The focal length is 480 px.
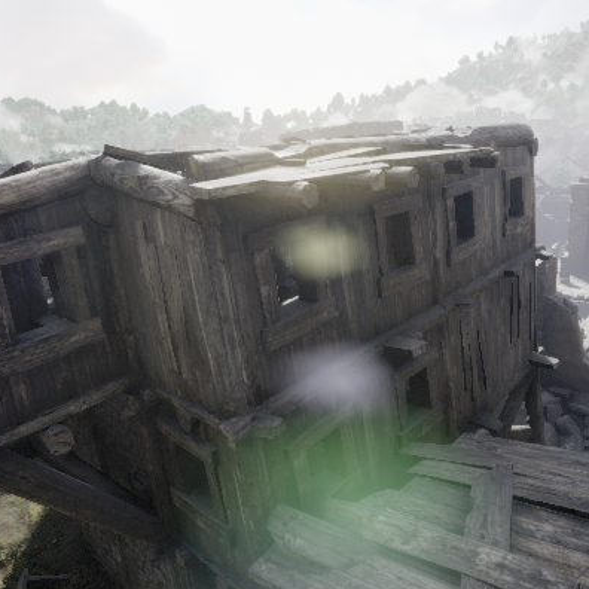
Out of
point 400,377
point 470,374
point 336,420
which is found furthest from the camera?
point 470,374

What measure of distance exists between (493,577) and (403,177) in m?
4.17

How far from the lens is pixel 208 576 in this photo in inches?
321

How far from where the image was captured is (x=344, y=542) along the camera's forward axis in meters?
5.46

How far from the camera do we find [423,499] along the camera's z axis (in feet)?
19.8

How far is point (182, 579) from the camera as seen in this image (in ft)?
25.5

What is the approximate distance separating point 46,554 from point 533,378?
13.2 m

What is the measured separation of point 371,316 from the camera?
7.22 meters

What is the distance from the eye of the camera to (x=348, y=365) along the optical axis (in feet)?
22.0

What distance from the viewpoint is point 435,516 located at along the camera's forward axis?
5.64m

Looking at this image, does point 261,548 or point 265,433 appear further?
point 261,548

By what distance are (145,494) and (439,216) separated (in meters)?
6.87

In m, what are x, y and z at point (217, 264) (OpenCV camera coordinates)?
(-0.81, -0.33, 5.27)

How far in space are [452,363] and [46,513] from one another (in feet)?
38.1

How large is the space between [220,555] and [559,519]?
463cm

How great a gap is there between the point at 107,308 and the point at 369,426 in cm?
425

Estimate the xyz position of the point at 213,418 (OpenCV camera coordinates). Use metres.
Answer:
(-0.95, 1.50, 5.78)

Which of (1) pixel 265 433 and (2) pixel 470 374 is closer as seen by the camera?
(1) pixel 265 433

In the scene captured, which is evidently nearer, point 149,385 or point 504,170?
point 149,385

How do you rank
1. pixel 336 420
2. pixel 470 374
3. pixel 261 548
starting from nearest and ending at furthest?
pixel 261 548, pixel 336 420, pixel 470 374

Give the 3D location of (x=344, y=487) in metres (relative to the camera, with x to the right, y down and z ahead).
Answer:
(0.76, 2.84, 6.92)

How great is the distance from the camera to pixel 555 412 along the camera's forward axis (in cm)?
1606

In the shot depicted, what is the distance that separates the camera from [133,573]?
9575 millimetres
